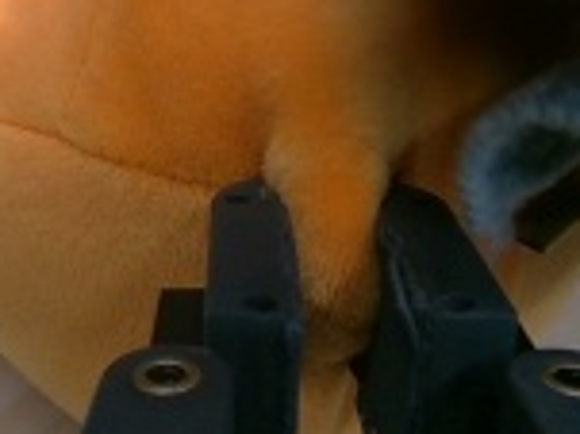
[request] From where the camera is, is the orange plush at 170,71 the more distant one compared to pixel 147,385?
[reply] yes
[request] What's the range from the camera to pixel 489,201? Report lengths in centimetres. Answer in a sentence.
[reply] In this image, the depth of pixel 489,201 is roughly 10.6 cm.
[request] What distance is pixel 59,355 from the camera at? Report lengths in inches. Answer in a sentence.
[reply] From where the picture was taken, pixel 59,355 is about 4.9 in away.
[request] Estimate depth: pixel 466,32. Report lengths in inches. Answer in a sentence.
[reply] Pixel 466,32 is at a depth of 4.9 in.
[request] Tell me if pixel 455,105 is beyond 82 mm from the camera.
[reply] yes
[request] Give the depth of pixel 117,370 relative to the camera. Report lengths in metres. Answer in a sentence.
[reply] Pixel 117,370 is at a depth of 0.073 m.
